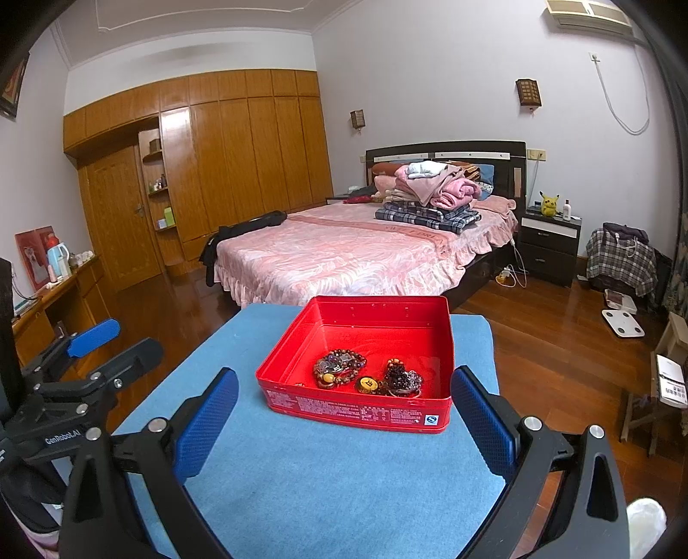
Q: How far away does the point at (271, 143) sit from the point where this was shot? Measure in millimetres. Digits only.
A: 3018
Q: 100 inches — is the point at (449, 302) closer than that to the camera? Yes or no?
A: yes
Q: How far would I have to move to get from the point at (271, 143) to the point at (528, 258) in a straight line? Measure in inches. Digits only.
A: 127.3
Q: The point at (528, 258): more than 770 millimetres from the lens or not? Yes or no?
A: yes
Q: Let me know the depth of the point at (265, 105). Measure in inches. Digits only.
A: 108.2
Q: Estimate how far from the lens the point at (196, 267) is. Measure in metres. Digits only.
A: 2.924
